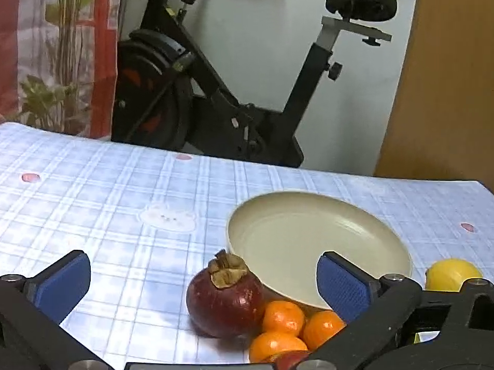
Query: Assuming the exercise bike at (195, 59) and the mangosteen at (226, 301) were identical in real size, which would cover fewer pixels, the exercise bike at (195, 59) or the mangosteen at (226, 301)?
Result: the exercise bike
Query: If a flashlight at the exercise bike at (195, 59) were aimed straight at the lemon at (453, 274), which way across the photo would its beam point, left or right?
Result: right
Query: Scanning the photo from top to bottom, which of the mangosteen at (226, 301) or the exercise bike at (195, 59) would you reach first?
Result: the exercise bike
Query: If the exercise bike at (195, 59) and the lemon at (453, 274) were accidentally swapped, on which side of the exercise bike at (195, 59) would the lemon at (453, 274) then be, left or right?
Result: left
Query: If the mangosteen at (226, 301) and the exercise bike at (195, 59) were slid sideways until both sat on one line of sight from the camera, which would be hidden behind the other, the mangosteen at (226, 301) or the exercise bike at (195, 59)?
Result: the exercise bike
